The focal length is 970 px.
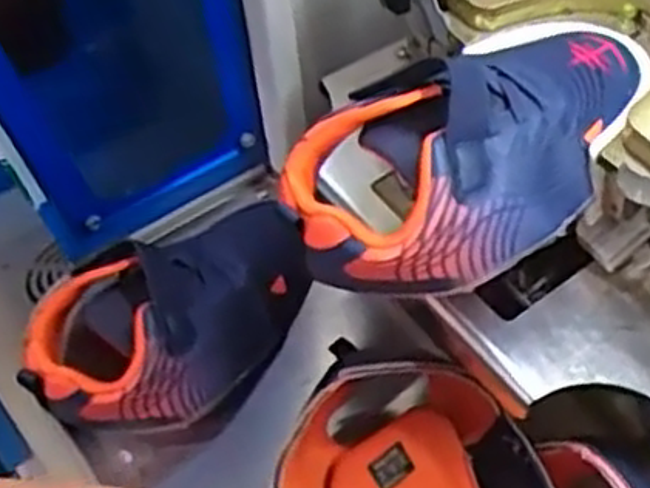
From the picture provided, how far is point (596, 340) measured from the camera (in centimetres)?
50.7

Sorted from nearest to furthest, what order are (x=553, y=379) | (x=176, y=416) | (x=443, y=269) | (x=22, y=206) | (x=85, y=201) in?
(x=443, y=269)
(x=553, y=379)
(x=176, y=416)
(x=85, y=201)
(x=22, y=206)

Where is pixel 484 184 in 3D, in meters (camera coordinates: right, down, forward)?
(0.074, -0.028, 0.448)

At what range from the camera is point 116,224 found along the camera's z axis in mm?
725

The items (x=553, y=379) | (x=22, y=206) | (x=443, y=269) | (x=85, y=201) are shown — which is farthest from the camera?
(x=22, y=206)

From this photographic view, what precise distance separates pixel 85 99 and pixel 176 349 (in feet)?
1.201

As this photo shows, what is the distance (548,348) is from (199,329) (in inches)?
9.57

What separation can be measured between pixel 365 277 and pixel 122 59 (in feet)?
1.582

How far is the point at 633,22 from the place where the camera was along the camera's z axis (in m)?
0.533

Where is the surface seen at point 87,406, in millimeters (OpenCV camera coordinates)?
(-140, 96, 622)

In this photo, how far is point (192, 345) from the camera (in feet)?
2.120

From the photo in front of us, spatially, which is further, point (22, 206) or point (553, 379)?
point (22, 206)

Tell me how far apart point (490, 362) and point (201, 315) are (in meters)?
0.223

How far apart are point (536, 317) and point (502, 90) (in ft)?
0.414

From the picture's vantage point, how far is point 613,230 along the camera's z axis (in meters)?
0.522

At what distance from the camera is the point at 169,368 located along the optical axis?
24.68 inches

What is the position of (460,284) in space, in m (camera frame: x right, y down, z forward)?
(0.065, 0.019, 0.465)

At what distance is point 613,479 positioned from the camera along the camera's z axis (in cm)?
52.2

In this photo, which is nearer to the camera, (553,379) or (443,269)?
(443,269)

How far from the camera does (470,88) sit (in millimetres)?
461

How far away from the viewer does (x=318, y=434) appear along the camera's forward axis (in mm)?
605

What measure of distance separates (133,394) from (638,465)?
0.992 ft

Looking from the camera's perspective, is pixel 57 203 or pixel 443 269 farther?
pixel 57 203
